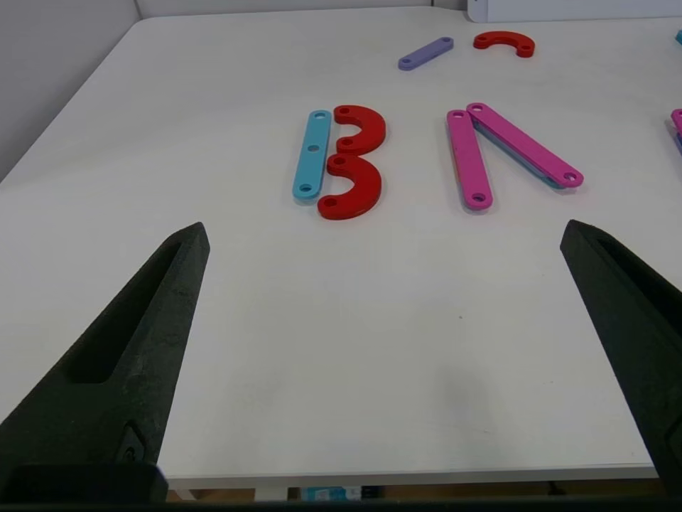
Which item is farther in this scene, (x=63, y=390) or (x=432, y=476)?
(x=432, y=476)

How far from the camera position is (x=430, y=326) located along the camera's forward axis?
26.1cm

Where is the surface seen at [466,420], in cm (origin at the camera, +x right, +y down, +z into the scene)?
(6.2, 8.1, 22.3)

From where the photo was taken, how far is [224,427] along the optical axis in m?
0.229

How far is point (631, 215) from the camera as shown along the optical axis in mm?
309

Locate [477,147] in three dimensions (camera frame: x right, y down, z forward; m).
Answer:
(0.108, -0.085, 0.357)

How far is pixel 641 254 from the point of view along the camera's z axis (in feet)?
0.934

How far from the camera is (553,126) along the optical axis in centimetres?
38.8

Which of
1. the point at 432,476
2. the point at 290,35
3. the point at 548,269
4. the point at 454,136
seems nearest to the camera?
the point at 432,476

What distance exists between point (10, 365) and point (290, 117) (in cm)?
28.7

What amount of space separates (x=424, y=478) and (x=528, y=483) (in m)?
0.049

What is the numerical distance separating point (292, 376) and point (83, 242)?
191 millimetres

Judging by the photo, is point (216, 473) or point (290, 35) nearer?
point (216, 473)

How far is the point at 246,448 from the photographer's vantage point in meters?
0.221

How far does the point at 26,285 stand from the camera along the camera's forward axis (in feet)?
0.994

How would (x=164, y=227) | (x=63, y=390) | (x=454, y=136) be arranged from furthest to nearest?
(x=454, y=136), (x=164, y=227), (x=63, y=390)

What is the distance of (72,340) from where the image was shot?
0.271 meters

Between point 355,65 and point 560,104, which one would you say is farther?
point 355,65

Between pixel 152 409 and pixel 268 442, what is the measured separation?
0.489 ft

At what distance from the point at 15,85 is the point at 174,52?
17.7 cm

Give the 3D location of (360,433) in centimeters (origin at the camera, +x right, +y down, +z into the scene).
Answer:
(1.0, 8.6, 22.2)

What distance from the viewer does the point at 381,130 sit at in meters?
0.386
